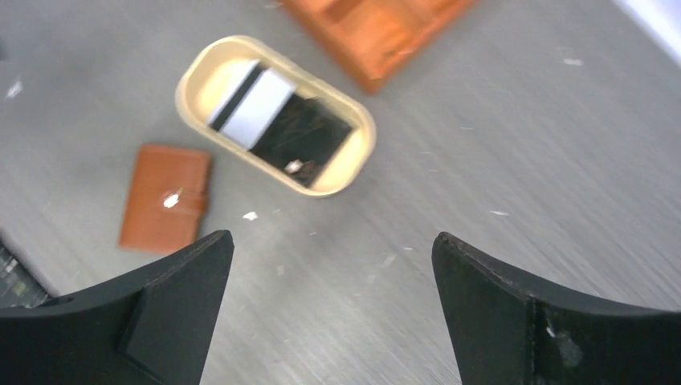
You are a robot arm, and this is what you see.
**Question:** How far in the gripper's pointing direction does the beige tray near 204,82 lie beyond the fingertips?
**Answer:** approximately 237 millimetres

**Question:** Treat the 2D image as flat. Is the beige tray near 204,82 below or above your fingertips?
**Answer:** above

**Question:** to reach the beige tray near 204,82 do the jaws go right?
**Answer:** no

